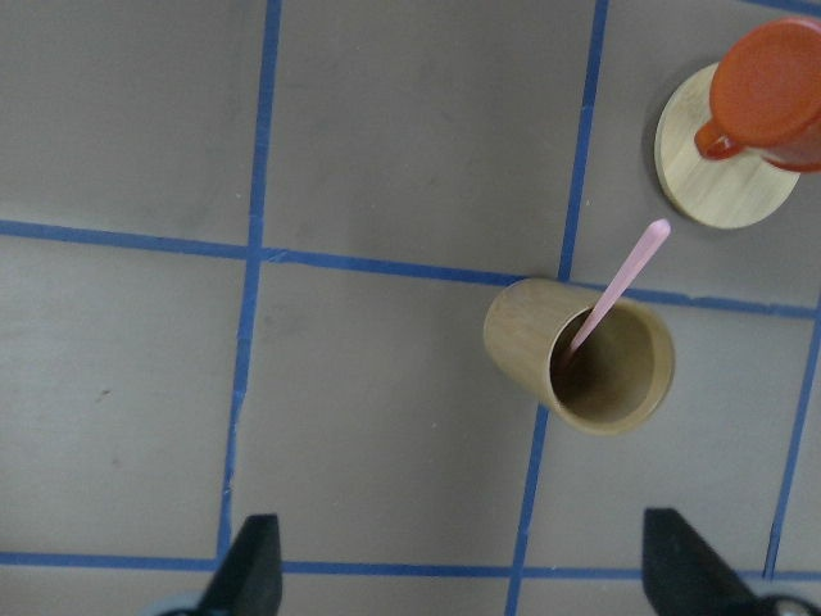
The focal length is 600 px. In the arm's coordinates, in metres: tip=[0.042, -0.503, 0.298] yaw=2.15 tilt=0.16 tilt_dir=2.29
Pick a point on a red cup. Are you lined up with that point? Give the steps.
Red cup: pixel (776, 84)
Where the gripper would land: (369, 350)
Offset right in the picture ≈ 0.205 m
Offset up in the picture ≈ 0.156 m
Picture right, in the arm's axes = (cos(yaw), sin(yaw)) = (cos(2.15), sin(2.15)) = (-0.547, 0.837)
Picture up, in the arm's axes = (-sin(yaw), cos(yaw)) = (-0.837, -0.547)
Move = offset right * picture right + offset up * picture up = 0.205 * (-0.547, 0.837) + 0.156 * (-0.837, -0.547) = (-0.243, 0.086) m
Target = tip + move = (0.042, -0.503) + (-0.243, 0.086) = (-0.201, -0.417) m
Distance to move = sqrt((-0.243)^2 + 0.086^2) = 0.258 m
Lined up (within 0.02 m)? 0.258 >= 0.02, so no
